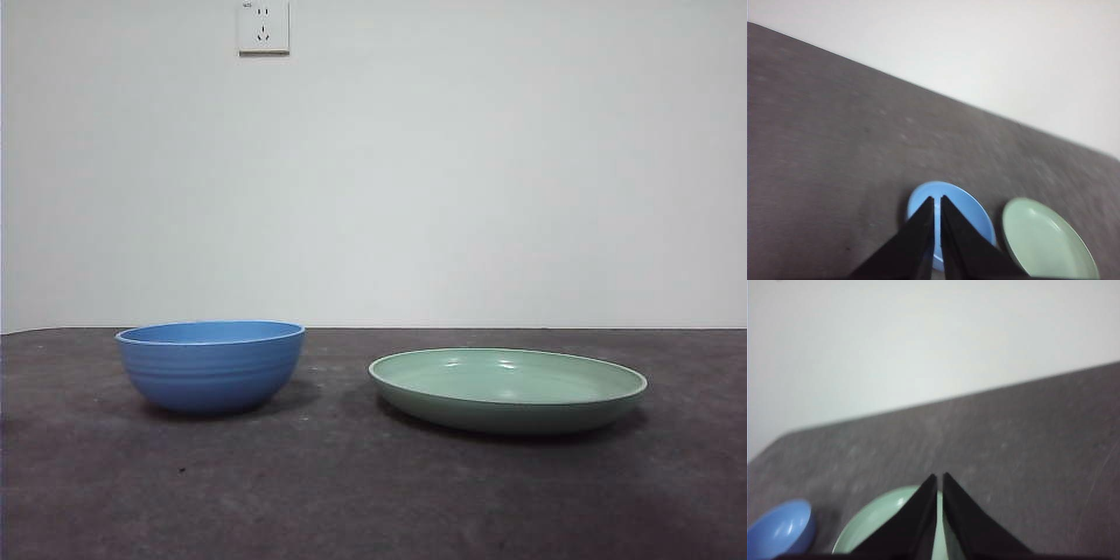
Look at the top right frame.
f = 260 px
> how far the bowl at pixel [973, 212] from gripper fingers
31.4 centimetres
